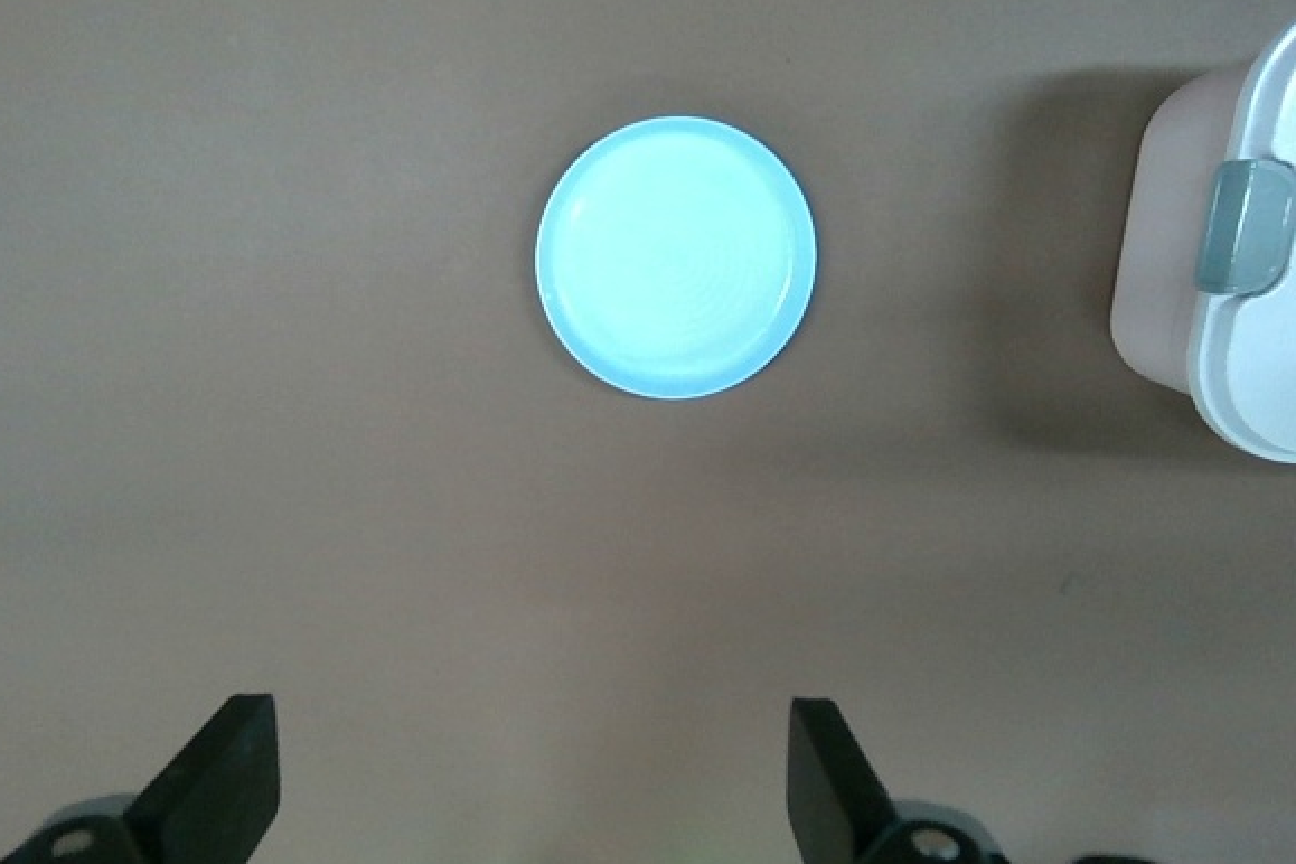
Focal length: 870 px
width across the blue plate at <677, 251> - 0.18 m
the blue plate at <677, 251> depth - 0.58 m
